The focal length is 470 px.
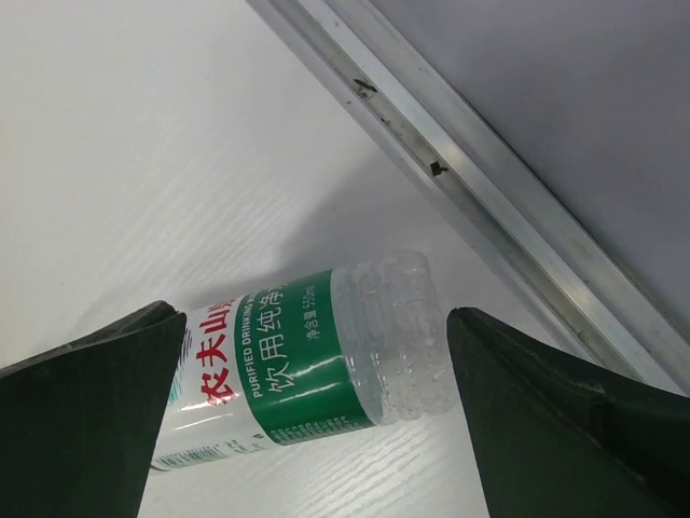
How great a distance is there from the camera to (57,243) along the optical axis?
0.777 ft

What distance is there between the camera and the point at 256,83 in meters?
0.217

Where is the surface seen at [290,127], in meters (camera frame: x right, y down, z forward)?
(-0.026, -0.061, 0.217)

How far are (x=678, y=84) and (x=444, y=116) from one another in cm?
9.7

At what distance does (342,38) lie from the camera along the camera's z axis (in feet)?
0.704

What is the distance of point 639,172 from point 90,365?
0.720 feet

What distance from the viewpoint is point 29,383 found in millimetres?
78

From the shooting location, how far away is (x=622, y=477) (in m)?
0.066

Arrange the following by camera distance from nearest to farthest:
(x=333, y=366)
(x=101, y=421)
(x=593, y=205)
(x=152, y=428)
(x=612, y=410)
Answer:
(x=612, y=410), (x=101, y=421), (x=152, y=428), (x=333, y=366), (x=593, y=205)

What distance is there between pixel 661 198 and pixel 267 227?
17.4cm

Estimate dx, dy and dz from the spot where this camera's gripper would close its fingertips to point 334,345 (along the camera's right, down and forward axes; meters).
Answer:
(0.007, 0.011, 0.007)

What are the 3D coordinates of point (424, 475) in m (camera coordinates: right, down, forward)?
(0.038, 0.103, 0.224)

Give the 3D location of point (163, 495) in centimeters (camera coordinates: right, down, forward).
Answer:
(-9.7, 12.7, 24.3)

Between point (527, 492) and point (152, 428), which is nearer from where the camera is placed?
point (527, 492)

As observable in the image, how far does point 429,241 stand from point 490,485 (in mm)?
116

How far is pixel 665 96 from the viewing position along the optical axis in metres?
0.203

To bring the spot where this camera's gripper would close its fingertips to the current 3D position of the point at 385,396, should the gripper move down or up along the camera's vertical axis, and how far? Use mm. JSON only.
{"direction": "down", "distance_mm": 30}

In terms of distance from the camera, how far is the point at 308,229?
0.220 m

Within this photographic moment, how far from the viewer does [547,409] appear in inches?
3.41

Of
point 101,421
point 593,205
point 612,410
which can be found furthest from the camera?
point 593,205

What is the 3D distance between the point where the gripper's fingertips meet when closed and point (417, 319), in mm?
37

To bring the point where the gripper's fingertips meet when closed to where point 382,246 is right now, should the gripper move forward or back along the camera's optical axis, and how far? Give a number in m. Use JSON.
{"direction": "forward", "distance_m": 0.067}

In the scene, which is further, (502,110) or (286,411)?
(502,110)

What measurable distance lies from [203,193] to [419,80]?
116 mm

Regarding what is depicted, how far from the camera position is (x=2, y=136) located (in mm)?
235

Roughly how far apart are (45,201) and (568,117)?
0.260 metres

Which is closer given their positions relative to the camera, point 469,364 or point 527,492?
point 527,492
